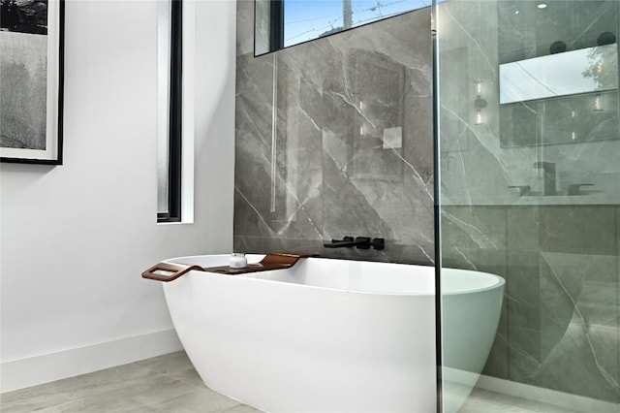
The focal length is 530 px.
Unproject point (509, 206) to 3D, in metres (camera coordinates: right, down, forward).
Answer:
(0.48, 0.00, 1.28)

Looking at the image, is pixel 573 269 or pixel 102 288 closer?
pixel 573 269

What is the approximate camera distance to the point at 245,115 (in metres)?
3.62

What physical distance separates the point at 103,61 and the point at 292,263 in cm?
154

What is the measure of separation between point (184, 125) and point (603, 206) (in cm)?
276

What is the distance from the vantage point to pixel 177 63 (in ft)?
11.3

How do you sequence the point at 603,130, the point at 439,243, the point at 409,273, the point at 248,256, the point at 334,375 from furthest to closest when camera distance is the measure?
the point at 248,256 → the point at 409,273 → the point at 334,375 → the point at 439,243 → the point at 603,130

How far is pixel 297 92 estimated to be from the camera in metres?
3.30

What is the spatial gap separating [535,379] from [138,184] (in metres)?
2.44

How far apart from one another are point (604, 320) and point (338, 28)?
8.07 ft

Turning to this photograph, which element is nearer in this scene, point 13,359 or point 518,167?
point 518,167

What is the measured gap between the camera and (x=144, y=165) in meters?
3.10

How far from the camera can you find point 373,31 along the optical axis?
9.68 ft

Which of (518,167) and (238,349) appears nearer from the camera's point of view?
(518,167)

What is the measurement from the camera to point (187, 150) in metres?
3.42

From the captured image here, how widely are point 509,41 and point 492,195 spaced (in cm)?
38

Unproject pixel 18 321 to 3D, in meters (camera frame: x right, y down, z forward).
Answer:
(-1.43, 0.56, 2.58)

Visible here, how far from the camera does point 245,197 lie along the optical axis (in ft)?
11.8

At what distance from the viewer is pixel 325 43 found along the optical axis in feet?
10.4

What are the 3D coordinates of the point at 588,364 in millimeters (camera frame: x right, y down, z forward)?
(623, 352, 1178)

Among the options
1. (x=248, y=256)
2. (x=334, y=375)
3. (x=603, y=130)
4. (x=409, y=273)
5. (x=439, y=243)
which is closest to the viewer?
(x=603, y=130)

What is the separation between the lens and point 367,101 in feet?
9.64

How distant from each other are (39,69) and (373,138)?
175 centimetres
